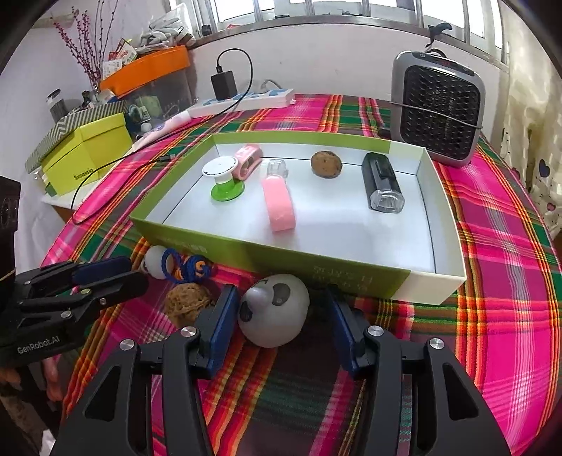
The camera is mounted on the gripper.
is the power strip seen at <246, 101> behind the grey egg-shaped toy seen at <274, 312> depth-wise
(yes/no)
Yes.

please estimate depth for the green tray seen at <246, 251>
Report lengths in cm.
12.2 cm.

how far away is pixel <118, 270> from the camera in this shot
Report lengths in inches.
5.8 in.

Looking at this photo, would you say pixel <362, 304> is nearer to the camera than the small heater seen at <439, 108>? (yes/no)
Yes.

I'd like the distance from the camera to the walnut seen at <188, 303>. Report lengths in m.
0.109 m.

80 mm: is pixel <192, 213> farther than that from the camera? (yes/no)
Yes.

